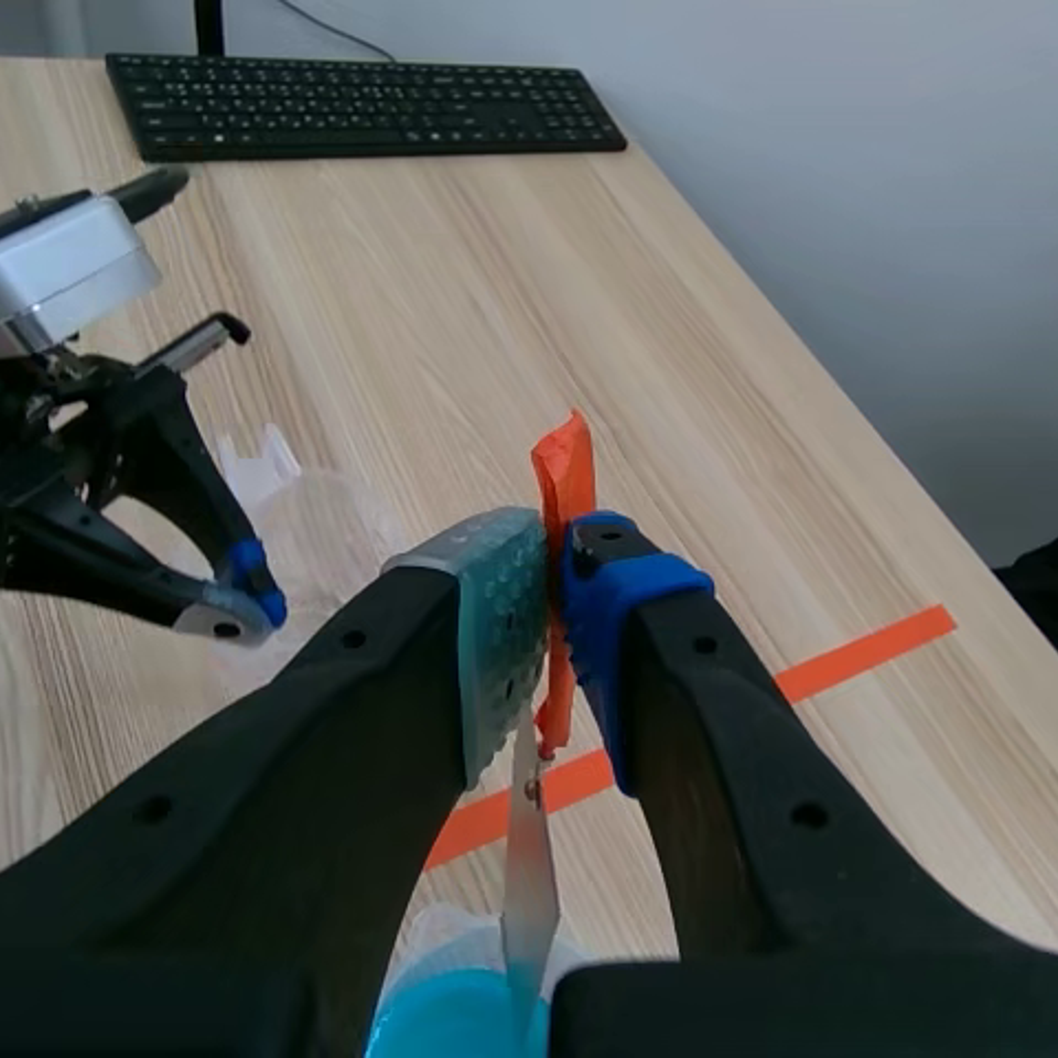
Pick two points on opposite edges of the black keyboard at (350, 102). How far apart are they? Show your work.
Physical size ≈ 40.7 cm
Opposite edges: (123, 108), (597, 96)
Size in the image = √((597 - 123)² + (108 - 96)²) = 474 px
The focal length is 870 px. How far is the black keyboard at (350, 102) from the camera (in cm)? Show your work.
Depth = focal length · physical size / size in the image = 870 · 40.7 / 474 = 74.7 cm
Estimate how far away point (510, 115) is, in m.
0.76
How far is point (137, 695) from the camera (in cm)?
39.0
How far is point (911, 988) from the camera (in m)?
0.04
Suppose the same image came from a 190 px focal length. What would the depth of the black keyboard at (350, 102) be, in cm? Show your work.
Depth = focal length · physical size / size in the image = 190 · 40.7 / 474 = 16.3 cm
